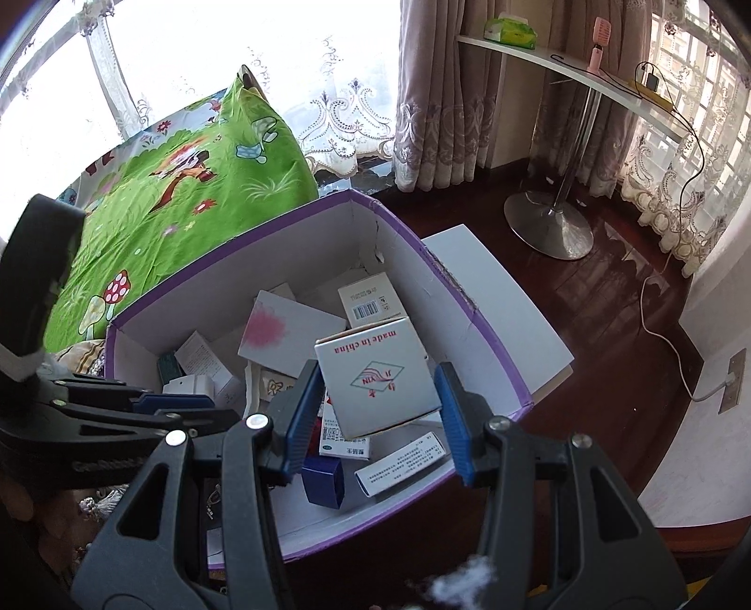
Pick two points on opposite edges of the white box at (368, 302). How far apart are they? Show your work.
Physical size ≈ 4.9 cm
Edge pixels: (345, 311), (396, 293)
Size in pixels = √((396 − 345)² + (311 − 293)²) = 54 px
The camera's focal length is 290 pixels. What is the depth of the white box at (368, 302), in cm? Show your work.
Distance from the camera = focal length × physical size / size in pixels = 290 × 4.9 / 54 = 26.3 cm
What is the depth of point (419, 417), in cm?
10.2
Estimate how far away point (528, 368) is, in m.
0.27
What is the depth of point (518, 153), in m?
1.19
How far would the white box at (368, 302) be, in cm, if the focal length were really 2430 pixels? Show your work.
Distance from the camera = focal length × physical size / size in pixels = 2430 × 4.9 / 54 = 220.5 cm
